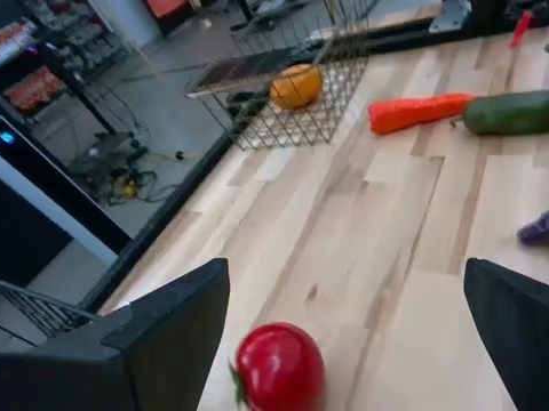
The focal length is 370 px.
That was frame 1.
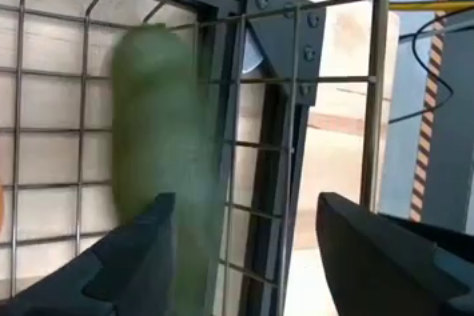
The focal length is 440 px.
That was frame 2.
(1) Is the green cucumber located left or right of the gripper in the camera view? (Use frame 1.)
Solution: Right.
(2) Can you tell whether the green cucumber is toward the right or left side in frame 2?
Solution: Left.
